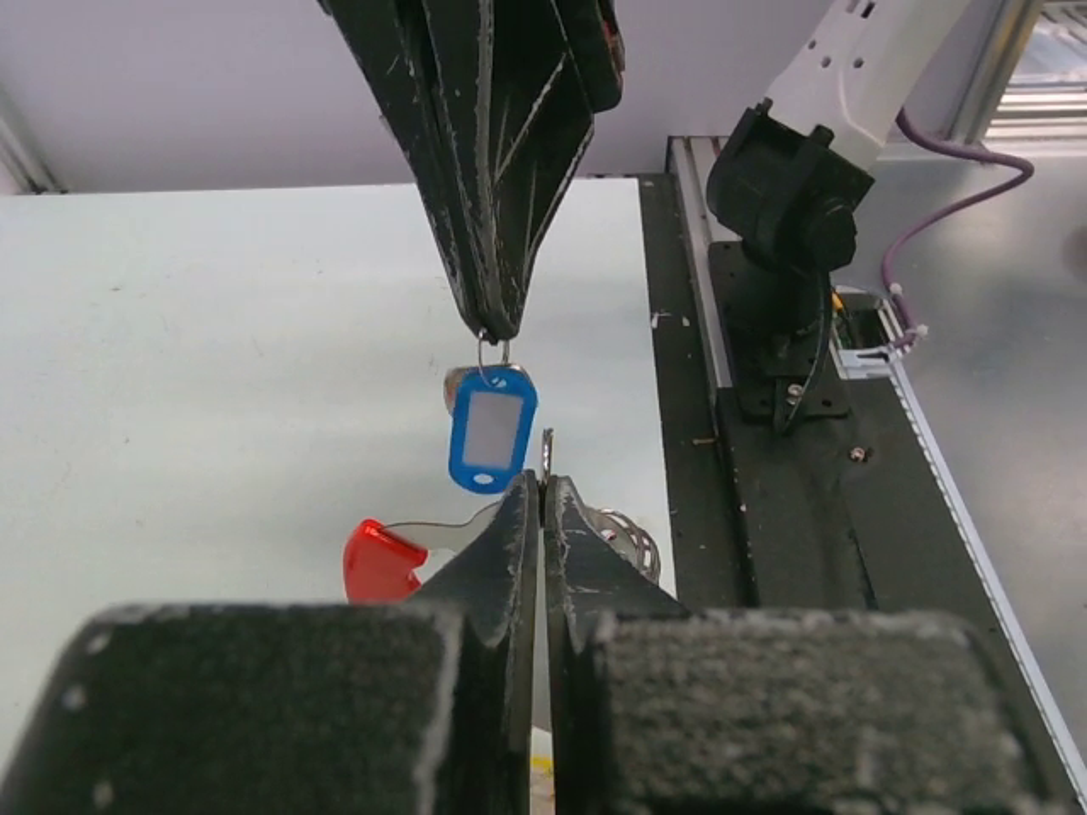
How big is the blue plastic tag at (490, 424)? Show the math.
Real size ≈ 3.5 cm
Edges: (476, 491), (503, 366)
Size in the image = √((503 − 476)² + (491 − 366)²) = 128 px
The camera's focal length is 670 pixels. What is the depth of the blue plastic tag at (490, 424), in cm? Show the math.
Distance = focal length × real size ÷ size in the image = 670 × 3.5 ÷ 128 = 18.3 cm
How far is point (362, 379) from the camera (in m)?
0.480
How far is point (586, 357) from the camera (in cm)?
48.4
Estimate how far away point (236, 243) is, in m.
0.618
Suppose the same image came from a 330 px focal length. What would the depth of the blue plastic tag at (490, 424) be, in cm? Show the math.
Distance = focal length × real size ÷ size in the image = 330 × 3.5 ÷ 128 = 9.0 cm
